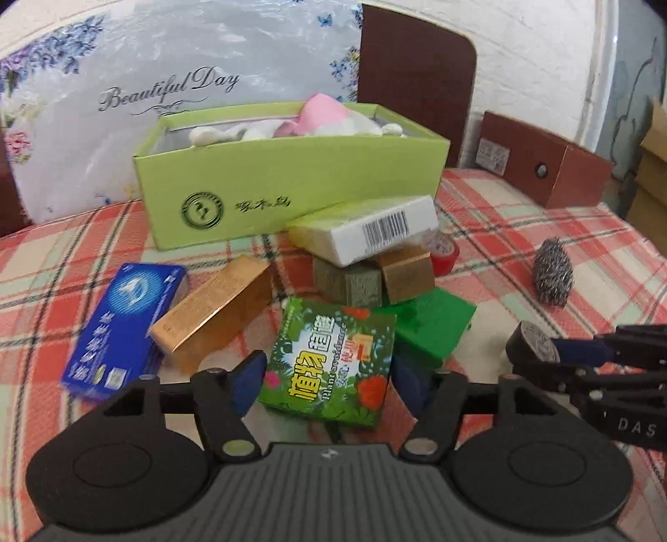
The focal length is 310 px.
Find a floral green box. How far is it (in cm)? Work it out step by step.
Position in the image: (332, 363)
Edge pixels: (272, 350), (388, 373)
Span in pixels = √((388 - 272)² + (373 - 350)²) = 118 px
Actual span ≈ 5.6 cm
Distance from the camera = focal length · actual span / span in pixels = 310 · 5.6 / 118 = 14.7 cm
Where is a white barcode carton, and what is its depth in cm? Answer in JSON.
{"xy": [367, 236], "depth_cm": 15.9}
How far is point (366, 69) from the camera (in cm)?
34.0
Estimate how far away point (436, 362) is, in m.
0.165
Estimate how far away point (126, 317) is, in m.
0.163
